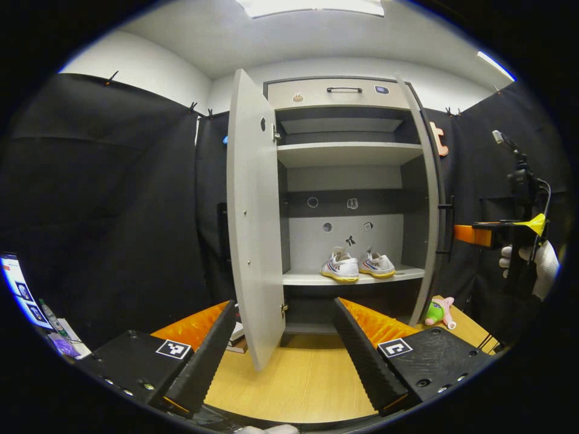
### Say the depth of point (270, 265). (in mm) Digits only.
464

### Work out how far point (147, 246) is from point (190, 156). (in mm) Digits only.
664

### Estimate the camera's range to point (147, 246). (in mm) Digits only.
766

### Depth-wise, point (190, 156) or point (373, 114): which comes first?
point (373, 114)

### From point (376, 169), how far is point (190, 114)? (in mm) Digits only.
1180

### Which sits closer to the camera, point (298, 240) or point (190, 114), in this frame?
point (298, 240)

